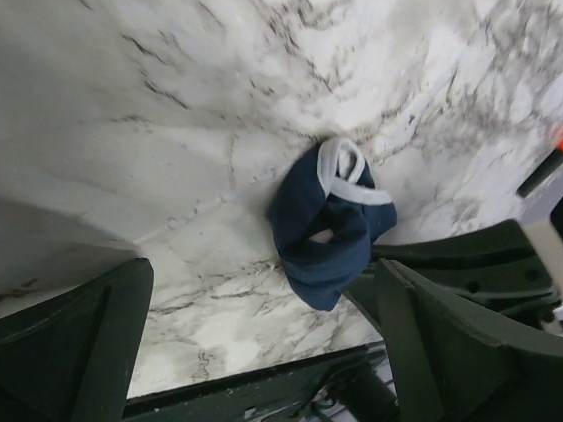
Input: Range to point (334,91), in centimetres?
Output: 16.3 centimetres
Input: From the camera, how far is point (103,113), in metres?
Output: 0.108 metres
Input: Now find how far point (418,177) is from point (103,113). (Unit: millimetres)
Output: 222 millimetres
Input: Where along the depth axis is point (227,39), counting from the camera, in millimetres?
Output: 118 millimetres
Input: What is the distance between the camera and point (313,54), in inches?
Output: 5.6 inches
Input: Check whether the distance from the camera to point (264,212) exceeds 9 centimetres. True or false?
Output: True
